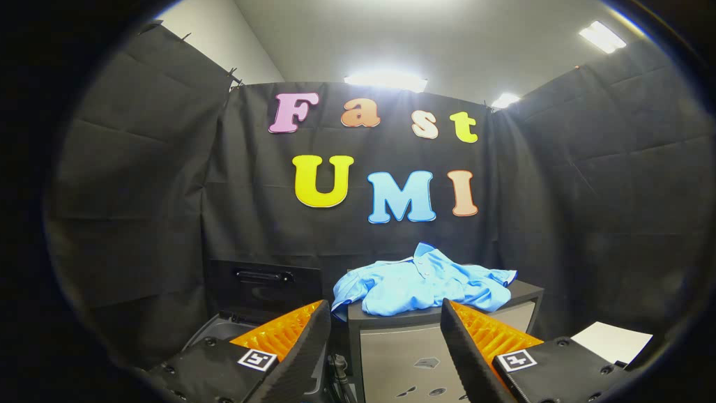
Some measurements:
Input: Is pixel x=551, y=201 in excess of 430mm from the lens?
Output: yes
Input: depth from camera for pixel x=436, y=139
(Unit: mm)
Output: Roughly 1191mm.
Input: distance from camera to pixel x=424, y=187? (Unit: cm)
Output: Roughly 113.2cm.
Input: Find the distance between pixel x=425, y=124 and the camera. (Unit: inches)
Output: 47.7in.
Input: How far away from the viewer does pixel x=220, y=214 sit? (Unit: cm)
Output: Around 98.1cm.
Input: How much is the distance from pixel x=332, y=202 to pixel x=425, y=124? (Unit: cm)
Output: approx 72.9cm
